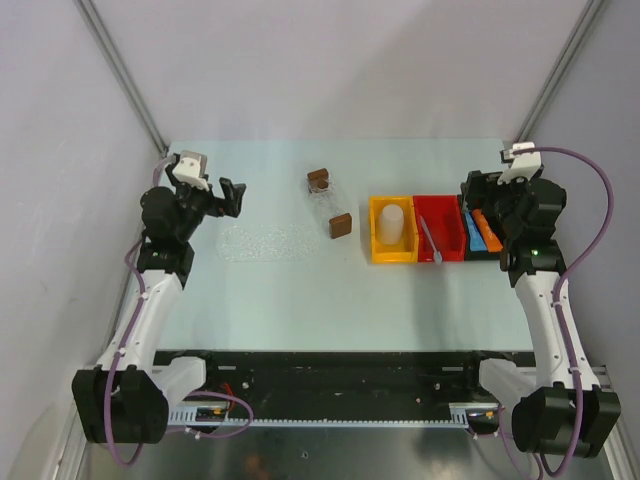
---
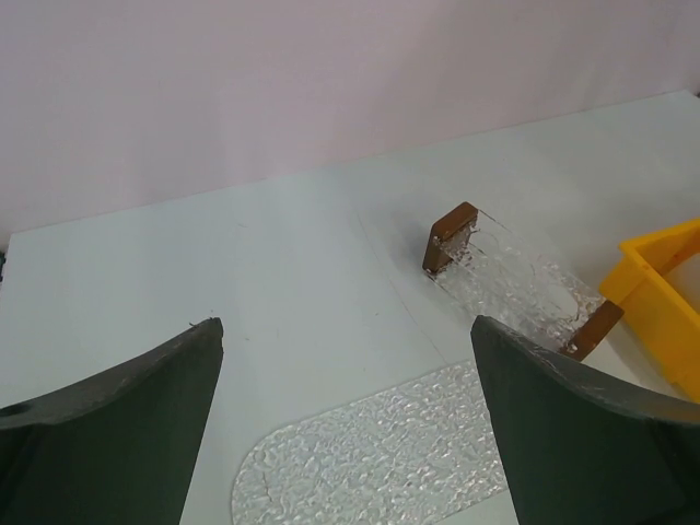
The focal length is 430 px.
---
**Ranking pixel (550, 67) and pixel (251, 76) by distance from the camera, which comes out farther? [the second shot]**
pixel (550, 67)

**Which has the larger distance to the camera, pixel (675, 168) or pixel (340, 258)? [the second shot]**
pixel (675, 168)

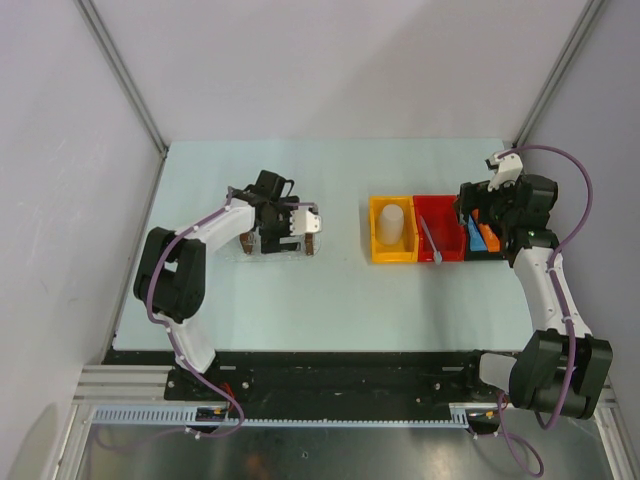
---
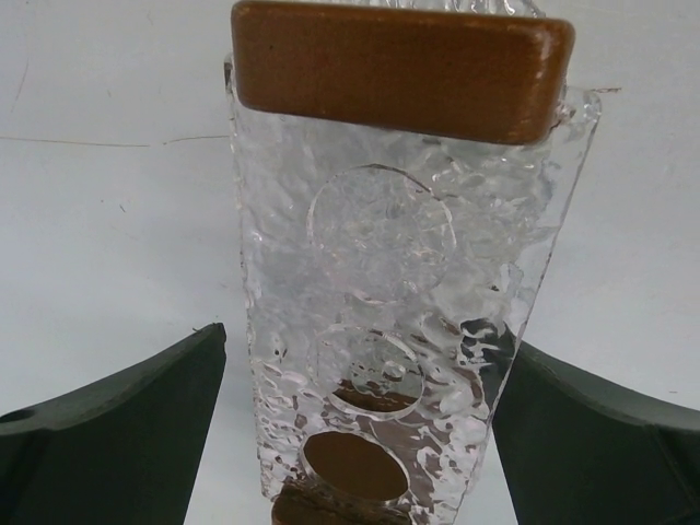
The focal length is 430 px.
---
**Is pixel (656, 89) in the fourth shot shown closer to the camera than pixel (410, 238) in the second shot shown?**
yes

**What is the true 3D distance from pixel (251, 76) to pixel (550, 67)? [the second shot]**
about 17.1 inches

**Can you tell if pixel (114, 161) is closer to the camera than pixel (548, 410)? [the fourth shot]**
no

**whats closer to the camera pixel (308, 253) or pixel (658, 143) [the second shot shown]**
pixel (308, 253)

